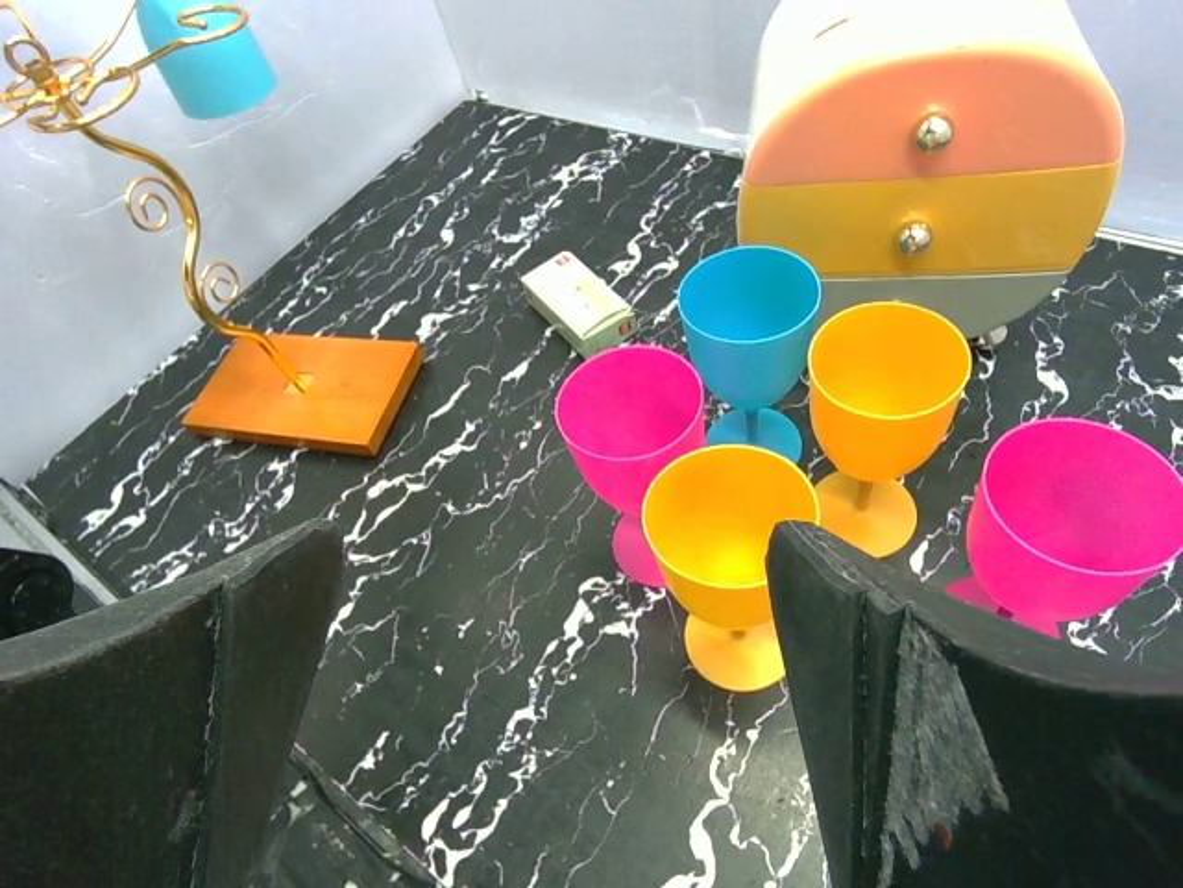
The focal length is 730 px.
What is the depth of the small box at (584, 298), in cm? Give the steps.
Real size: about 5.9 cm
Edge pixels: (555, 327), (602, 282)
Size in the image = sqrt((602 - 555)^2 + (327 - 282)^2) = 65 px
Depth = focal length * real size / size in the image = 730 * 5.9 / 65 = 66.3 cm
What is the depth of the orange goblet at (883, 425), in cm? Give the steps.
Real size: about 7.2 cm
Edge pixels: (811, 400), (938, 445)
Size in the image = sqrt((938 - 811)^2 + (445 - 400)^2) = 135 px
Depth = focal length * real size / size in the image = 730 * 7.2 / 135 = 38.9 cm
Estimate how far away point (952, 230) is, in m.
0.47
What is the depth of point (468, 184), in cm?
86.2
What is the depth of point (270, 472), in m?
0.66
